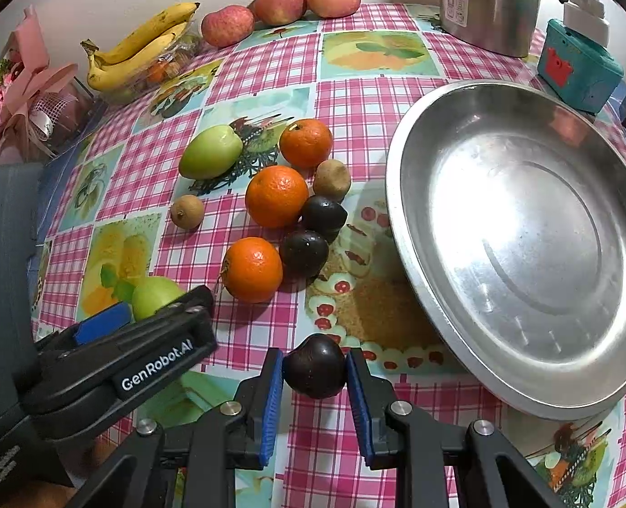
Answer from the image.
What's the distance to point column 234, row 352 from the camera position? About 15.9 cm
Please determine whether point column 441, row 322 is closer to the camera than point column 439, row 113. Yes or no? Yes
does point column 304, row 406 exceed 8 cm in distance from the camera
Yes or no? Yes
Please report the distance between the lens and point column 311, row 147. About 17.2 cm
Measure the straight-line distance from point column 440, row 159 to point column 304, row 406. About 17.9 cm
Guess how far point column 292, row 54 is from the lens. About 26.0 cm
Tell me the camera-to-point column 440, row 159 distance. About 16.7 cm
